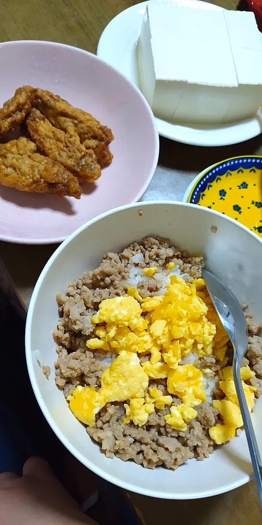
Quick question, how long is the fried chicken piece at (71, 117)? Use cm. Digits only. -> 7.3
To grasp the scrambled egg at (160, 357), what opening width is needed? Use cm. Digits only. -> 11.6
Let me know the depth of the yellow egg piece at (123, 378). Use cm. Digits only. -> 30.9
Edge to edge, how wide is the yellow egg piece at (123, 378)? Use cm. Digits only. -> 3.4
